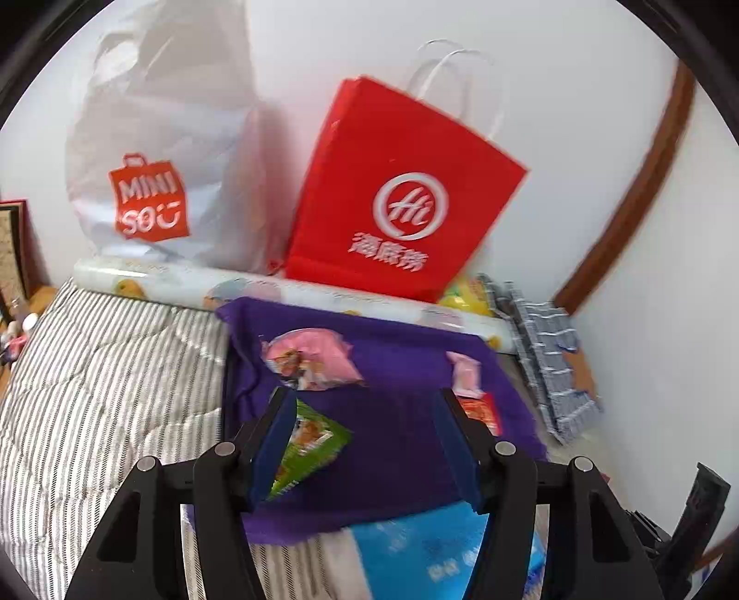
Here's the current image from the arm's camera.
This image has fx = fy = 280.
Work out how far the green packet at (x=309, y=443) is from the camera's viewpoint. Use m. 0.162m
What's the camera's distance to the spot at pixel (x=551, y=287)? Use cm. 61.9cm
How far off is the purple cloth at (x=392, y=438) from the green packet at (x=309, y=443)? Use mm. 109mm
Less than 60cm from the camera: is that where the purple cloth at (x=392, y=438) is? yep
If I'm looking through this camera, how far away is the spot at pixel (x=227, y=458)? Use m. 0.066m
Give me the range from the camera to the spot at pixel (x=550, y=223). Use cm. 47.5cm
